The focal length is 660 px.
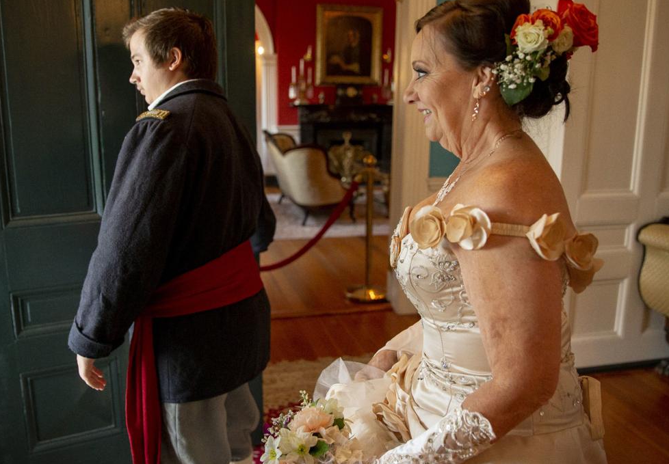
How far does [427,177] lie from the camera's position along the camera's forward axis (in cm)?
430

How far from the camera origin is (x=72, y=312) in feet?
7.46

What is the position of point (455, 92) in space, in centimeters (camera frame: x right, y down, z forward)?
(23, -26, 125)

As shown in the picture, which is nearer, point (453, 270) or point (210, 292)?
point (453, 270)

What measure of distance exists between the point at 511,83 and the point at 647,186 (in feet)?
8.77

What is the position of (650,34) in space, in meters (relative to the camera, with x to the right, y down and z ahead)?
(1.57, -0.98, 3.30)

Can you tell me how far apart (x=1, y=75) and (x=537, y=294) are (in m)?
1.77

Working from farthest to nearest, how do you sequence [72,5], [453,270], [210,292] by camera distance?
[72,5], [210,292], [453,270]

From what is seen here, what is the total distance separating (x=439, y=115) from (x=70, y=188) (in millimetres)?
1409

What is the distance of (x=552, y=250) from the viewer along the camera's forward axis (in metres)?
1.04

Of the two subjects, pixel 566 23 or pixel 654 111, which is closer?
pixel 566 23

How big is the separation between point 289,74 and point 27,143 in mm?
8341

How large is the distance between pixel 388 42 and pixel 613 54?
7388 mm

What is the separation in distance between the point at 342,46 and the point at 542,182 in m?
9.28

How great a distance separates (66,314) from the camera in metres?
2.27

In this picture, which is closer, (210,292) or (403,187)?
(210,292)

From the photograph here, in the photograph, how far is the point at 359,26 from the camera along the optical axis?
10.1 m

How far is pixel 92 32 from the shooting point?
2136 mm

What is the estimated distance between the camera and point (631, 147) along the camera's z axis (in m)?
3.43

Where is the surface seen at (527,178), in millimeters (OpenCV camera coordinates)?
(341, -95, 1168)

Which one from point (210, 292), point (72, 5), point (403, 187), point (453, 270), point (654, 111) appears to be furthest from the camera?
point (403, 187)

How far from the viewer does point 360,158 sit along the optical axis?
8.90 m

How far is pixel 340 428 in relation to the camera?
4.13 ft
